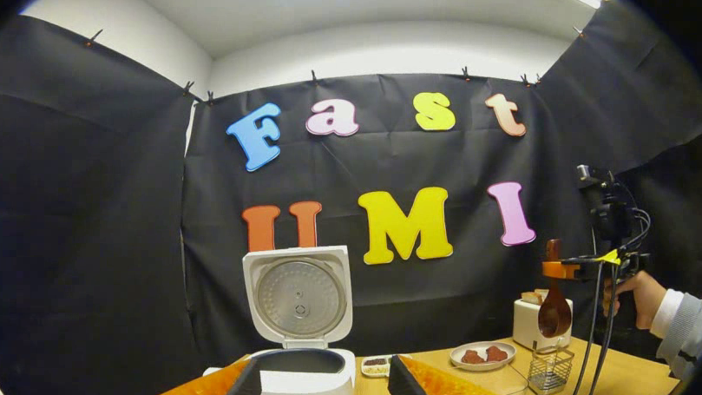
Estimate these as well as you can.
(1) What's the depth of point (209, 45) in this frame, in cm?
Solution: 169.1 centimetres
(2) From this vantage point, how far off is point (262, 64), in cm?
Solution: 171.1 centimetres
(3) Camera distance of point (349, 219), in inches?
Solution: 39.6 inches
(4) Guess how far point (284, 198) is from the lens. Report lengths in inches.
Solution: 40.7 inches
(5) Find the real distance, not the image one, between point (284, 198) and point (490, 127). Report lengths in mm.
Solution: 956 millimetres
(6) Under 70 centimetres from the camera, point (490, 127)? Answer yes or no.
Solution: No
